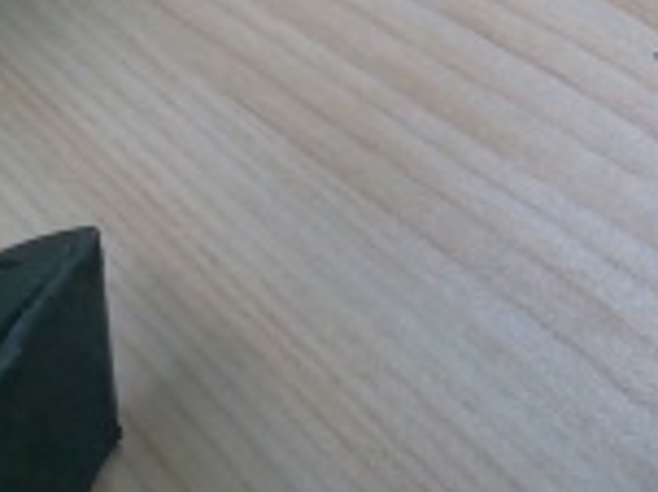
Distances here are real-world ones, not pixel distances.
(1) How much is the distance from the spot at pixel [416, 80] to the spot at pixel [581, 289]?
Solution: 3.6 centimeters
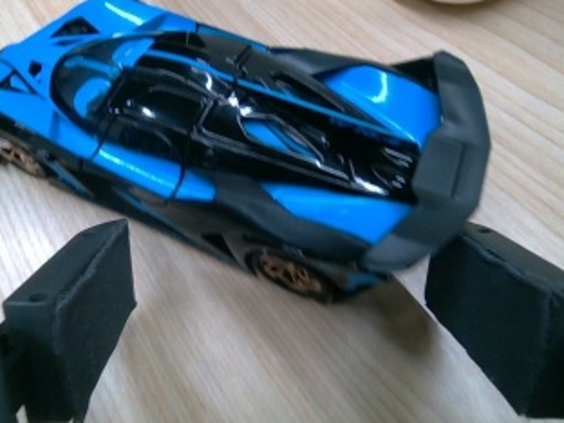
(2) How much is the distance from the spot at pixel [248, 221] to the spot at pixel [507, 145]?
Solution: 10.1 centimeters
